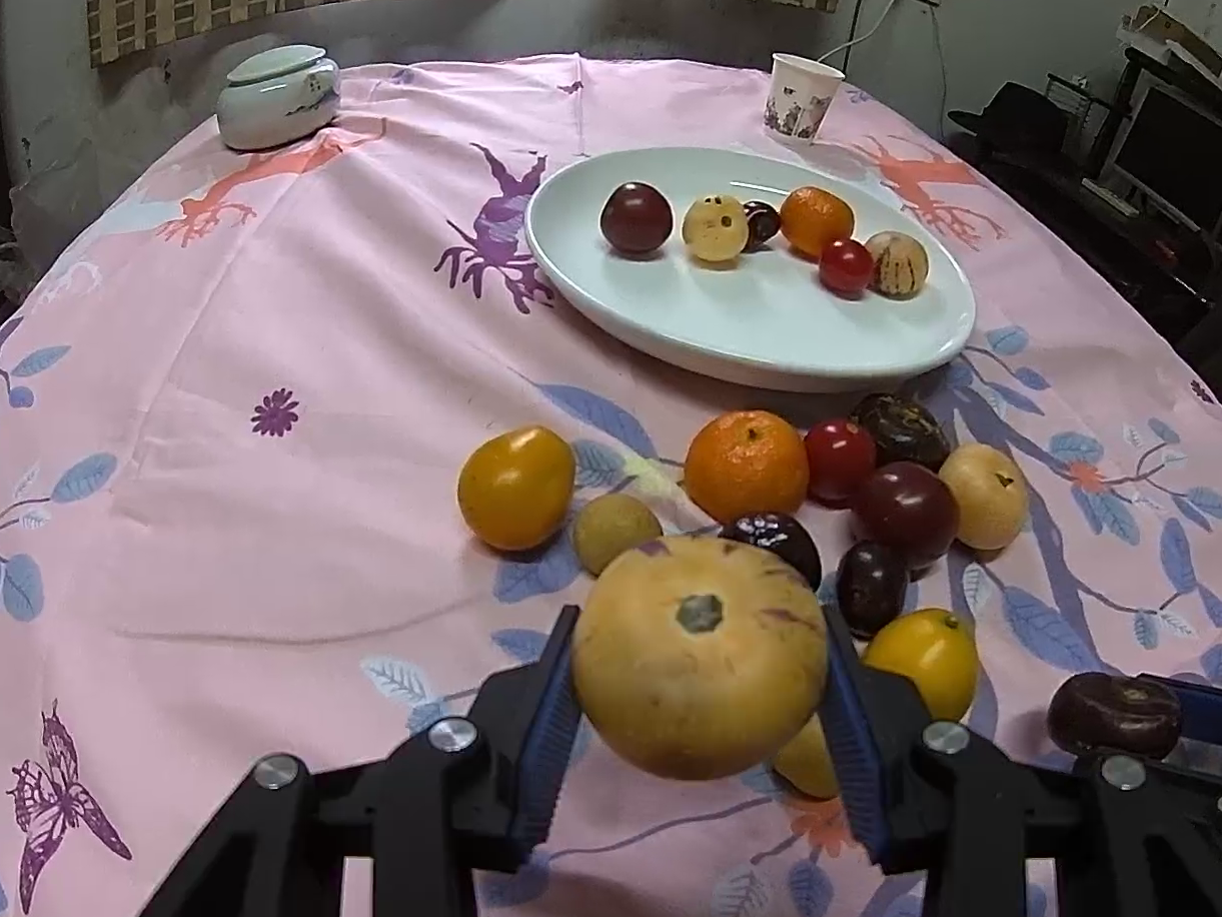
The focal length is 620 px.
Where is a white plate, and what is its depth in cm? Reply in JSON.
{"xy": [761, 321], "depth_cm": 31.0}
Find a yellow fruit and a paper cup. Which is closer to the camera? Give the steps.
Yellow fruit: at (700, 642), depth: about 9.4 cm
Paper cup: at (800, 86), depth: about 49.4 cm
Compare the depths: 9.4 < 49.4
Answer: yellow fruit
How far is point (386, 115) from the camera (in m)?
0.475
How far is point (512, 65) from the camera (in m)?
0.611
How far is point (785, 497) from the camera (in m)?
0.210
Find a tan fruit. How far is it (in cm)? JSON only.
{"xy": [989, 489], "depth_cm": 22.0}
